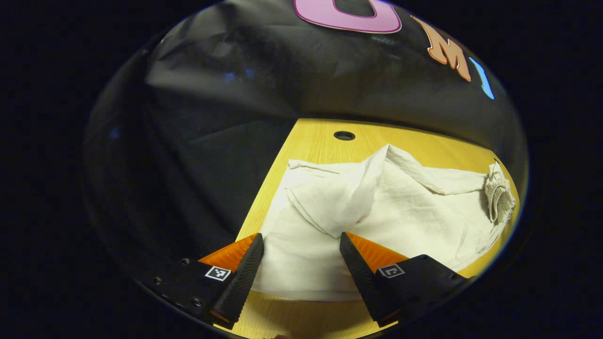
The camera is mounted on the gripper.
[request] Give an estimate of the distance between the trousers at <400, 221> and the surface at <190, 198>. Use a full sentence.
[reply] Between the trousers at <400, 221> and the surface at <190, 198>, the distance is 23.2 in.
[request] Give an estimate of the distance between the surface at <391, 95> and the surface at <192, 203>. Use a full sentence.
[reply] Between the surface at <391, 95> and the surface at <192, 203>, the distance is 30.0 in.
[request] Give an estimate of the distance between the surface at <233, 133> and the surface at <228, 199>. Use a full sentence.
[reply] Between the surface at <233, 133> and the surface at <228, 199>, the distance is 12.0 in.
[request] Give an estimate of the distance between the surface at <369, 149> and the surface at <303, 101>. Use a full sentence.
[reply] Between the surface at <369, 149> and the surface at <303, 101>, the distance is 8.8 in.
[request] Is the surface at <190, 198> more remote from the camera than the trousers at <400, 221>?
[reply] yes
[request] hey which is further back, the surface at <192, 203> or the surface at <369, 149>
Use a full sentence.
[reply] When the surface at <192, 203> and the surface at <369, 149> are compared by camera distance, the farther is the surface at <192, 203>.
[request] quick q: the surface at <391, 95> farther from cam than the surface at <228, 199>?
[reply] no
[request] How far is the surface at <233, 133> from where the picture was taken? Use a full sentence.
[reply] From where the picture was taken, the surface at <233, 133> is about 15.4 in away.
